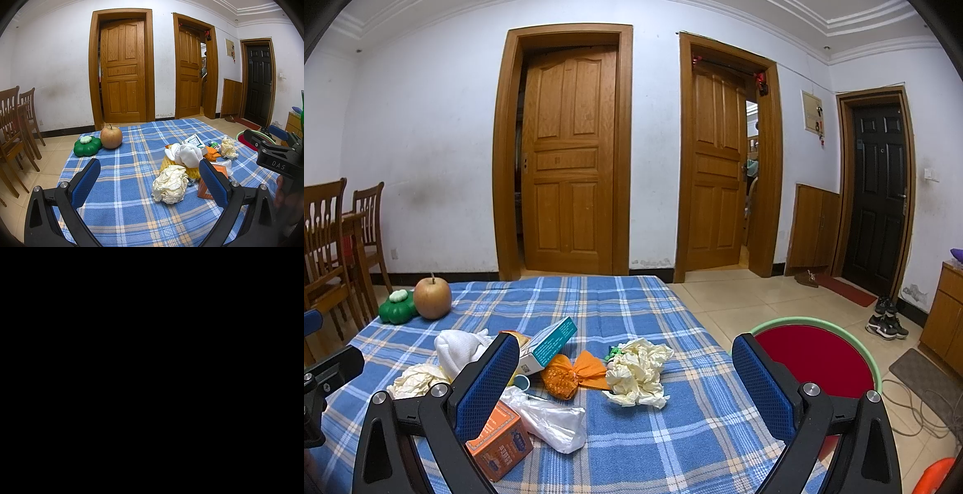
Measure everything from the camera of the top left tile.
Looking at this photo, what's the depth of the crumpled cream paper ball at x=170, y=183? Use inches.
It's roughly 6.0 inches from the lens.
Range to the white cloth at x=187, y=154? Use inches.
7.1 inches from the camera.
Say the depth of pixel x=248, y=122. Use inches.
78.1 inches, roughly.
